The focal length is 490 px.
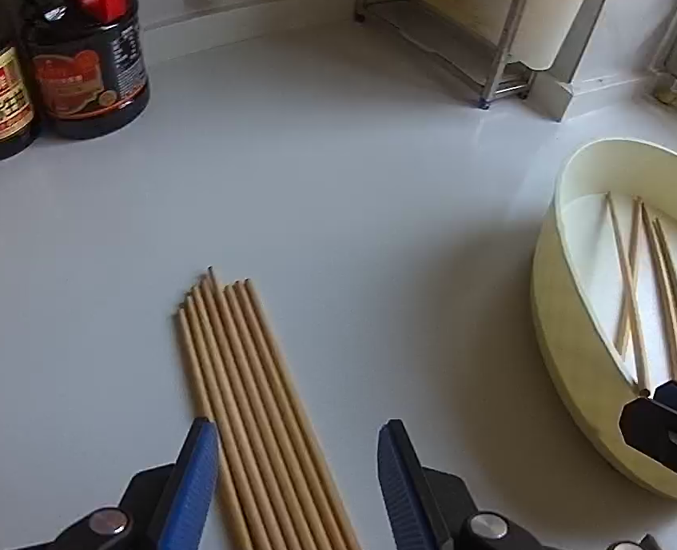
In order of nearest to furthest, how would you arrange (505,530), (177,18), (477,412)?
(505,530), (477,412), (177,18)

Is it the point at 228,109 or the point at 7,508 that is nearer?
the point at 7,508

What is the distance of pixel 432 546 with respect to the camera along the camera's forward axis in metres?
0.073

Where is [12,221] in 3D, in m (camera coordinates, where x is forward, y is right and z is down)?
(0.312, -0.245, -0.045)

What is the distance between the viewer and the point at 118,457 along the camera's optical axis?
22.8 centimetres

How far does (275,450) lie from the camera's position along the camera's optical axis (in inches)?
9.53

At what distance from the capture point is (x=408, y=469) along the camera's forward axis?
0.096 metres

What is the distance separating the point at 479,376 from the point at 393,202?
14.7cm

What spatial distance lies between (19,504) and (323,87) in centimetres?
42.2

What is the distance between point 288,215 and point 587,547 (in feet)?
0.965

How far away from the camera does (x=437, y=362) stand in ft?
0.954

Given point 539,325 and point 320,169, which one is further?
point 320,169

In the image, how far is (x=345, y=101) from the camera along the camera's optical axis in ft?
1.443

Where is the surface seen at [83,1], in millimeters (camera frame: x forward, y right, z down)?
(289, -184, -210)

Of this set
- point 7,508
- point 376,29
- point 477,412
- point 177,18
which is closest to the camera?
point 7,508

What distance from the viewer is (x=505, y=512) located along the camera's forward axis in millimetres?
239

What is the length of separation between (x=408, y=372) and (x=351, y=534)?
101 millimetres

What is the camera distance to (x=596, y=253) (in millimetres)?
333

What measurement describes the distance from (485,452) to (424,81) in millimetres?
377

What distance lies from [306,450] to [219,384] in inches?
2.37

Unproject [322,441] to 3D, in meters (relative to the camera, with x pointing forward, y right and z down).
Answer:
(0.252, -0.008, 0.089)

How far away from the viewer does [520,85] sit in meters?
0.477

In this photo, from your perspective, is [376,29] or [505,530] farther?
[376,29]
